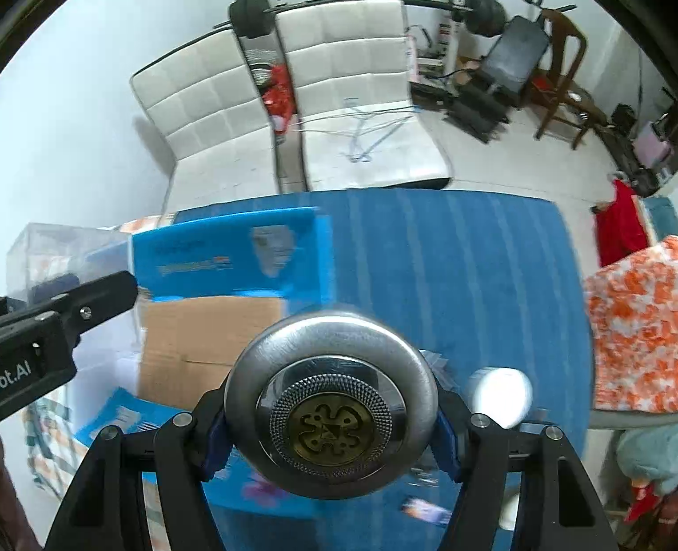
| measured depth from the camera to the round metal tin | 8 centimetres |
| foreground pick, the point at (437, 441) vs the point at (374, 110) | the point at (437, 441) |
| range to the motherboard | not in view |
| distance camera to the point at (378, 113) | 76 centimetres |
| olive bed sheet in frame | no |
